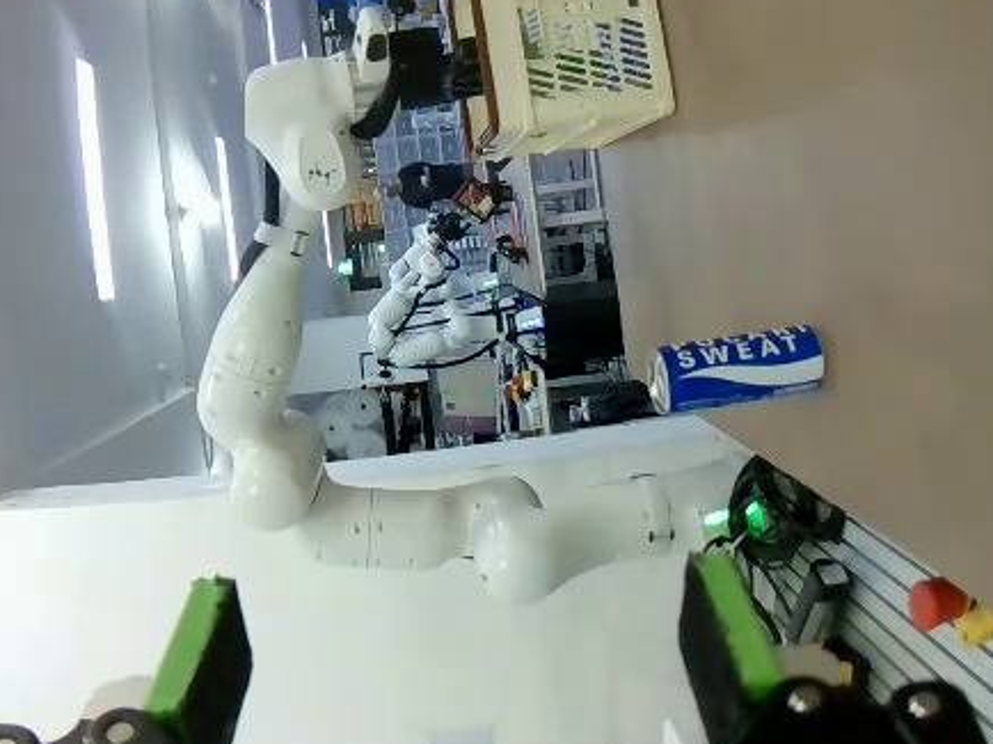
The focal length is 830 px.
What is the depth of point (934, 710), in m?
0.079
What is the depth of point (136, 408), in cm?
366.6
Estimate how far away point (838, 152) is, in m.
0.481
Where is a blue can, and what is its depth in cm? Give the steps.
Location: (698, 376)
Endpoints: (731, 337), (741, 401)
Apparent size = sqrt((741 - 731)^2 + (401 - 337)^2) = 65 px
Physical size ≈ 4.6 cm
Distance from the camera = focal length * physical size / apparent size = 830 * 4.6 / 65 = 58.7 cm
